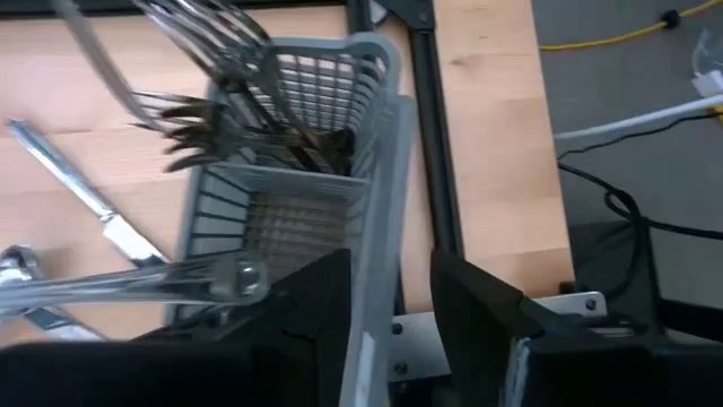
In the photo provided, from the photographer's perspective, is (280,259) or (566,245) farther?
(566,245)

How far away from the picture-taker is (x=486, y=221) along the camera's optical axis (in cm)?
32.7

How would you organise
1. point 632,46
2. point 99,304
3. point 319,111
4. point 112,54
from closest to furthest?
point 319,111 < point 99,304 < point 112,54 < point 632,46

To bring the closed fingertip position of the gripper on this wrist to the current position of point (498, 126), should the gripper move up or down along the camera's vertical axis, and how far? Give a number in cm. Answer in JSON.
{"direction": "up", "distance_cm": 8.7}

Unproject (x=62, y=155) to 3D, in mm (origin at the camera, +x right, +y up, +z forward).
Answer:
(-246, 37, 301)

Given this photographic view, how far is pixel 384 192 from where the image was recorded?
0.154 m

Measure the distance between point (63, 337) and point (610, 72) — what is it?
148.3 centimetres

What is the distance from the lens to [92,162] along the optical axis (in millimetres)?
303

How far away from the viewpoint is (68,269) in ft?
0.963

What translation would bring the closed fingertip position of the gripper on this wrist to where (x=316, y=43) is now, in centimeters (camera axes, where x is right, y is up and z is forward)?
(-3.1, 9.4, 6.6)

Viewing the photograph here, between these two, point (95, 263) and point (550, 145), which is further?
point (550, 145)

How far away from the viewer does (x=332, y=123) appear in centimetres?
26.1

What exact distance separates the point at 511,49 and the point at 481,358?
13.53 inches

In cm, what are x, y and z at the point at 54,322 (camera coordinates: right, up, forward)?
(-24.0, -9.6, 28.7)

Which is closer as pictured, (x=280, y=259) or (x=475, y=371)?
(x=475, y=371)

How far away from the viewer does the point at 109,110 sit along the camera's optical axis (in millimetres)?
309

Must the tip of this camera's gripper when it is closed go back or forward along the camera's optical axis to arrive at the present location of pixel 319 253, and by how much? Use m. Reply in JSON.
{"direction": "forward", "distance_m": 0.197}

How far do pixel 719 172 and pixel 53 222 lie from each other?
1.632 metres

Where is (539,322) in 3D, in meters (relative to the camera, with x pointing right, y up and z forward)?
(0.031, -0.021, 0.062)

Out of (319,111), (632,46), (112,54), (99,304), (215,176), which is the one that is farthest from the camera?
(632,46)

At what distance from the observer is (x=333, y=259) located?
0.092 m

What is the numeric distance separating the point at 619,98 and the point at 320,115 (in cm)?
129.6

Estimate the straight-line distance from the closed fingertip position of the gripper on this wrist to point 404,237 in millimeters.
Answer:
209

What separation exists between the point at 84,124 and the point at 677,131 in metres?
1.513

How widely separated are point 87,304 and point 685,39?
171.7 centimetres

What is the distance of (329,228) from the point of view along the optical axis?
308 millimetres

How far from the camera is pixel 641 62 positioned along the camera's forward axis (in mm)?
1200
